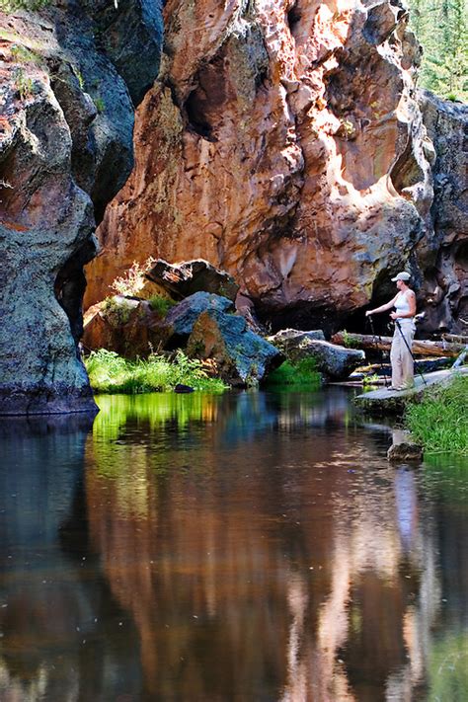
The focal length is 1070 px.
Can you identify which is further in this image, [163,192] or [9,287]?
[163,192]

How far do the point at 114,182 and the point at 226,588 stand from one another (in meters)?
18.7

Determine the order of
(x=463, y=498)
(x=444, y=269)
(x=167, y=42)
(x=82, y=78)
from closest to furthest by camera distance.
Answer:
(x=463, y=498) < (x=82, y=78) < (x=167, y=42) < (x=444, y=269)

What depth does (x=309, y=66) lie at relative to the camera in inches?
1561

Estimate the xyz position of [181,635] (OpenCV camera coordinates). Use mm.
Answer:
(-248, 1335, 5000)

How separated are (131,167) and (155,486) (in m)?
15.1

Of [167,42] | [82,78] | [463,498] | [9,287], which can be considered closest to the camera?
[463,498]

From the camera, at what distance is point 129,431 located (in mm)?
14906

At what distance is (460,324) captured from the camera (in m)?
52.0

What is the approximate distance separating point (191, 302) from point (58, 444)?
52.5 feet

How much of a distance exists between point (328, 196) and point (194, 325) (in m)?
13.8

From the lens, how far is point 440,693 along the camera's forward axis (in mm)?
4152

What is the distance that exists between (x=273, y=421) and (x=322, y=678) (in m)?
12.6

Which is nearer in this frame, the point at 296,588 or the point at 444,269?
the point at 296,588

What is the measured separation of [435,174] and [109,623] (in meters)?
47.4

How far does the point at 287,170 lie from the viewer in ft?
126

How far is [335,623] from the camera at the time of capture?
5.18 meters

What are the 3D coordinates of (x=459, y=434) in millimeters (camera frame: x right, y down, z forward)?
(2663, 990, 12570)

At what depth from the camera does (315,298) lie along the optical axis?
40812 mm

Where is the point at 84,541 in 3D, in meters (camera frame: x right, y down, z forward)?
(-1.01, 1.29, 7.21)

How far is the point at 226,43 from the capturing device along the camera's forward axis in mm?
35781

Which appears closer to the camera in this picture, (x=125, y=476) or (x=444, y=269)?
(x=125, y=476)

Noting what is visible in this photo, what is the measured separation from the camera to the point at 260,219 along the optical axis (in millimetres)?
38375
